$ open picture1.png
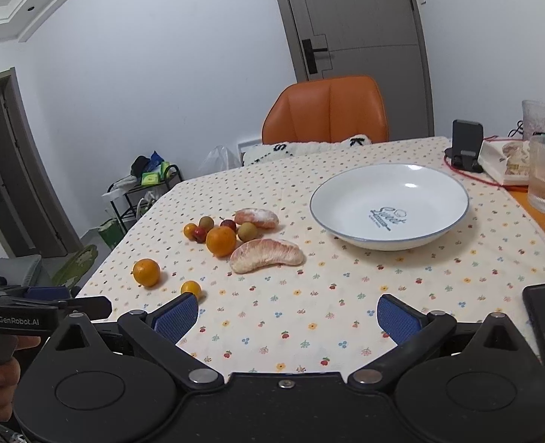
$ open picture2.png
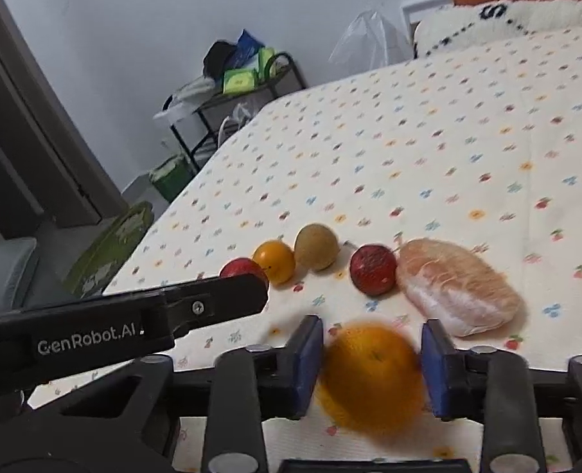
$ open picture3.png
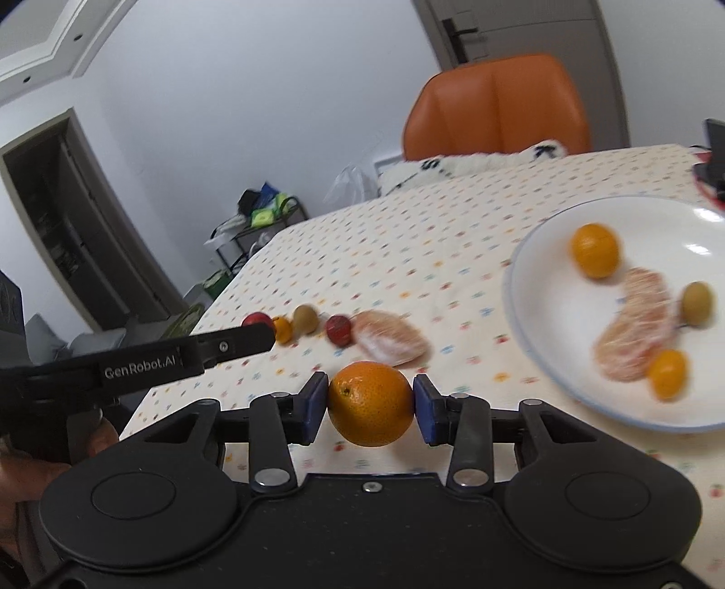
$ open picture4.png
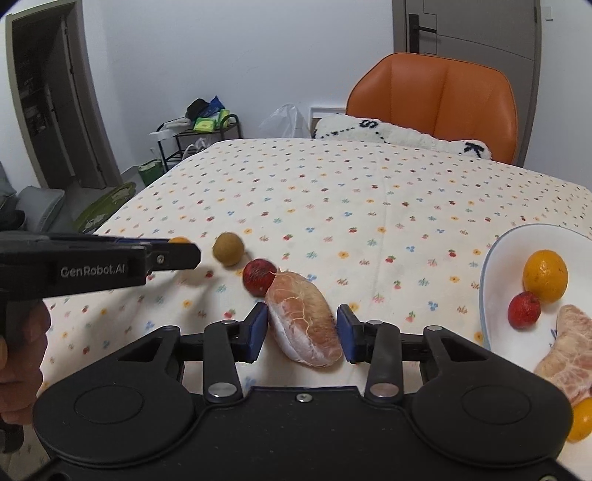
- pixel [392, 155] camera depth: 37 centimetres.
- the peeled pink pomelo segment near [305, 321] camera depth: 13 centimetres.
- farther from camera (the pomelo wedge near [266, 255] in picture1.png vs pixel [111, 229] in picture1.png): Pixel [111, 229] in picture1.png.
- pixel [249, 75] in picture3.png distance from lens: 146 centimetres.
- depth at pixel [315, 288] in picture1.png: 28 centimetres.
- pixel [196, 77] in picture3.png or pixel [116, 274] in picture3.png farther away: Pixel [116, 274] in picture3.png.
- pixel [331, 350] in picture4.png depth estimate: 12 centimetres.
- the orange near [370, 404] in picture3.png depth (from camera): 12 centimetres.
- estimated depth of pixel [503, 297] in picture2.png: 18 centimetres.
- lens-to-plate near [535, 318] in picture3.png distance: 18 centimetres.
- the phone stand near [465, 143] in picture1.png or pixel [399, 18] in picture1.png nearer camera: The phone stand near [465, 143] in picture1.png.
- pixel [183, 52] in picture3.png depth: 138 centimetres.
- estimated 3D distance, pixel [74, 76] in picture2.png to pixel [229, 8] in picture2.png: 118 centimetres.
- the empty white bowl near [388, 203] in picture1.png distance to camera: 37 centimetres.
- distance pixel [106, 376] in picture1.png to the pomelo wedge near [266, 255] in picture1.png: 28 centimetres.
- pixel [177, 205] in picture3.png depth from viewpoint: 212 centimetres.
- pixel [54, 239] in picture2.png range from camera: 314 centimetres.
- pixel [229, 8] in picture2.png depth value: 183 centimetres.
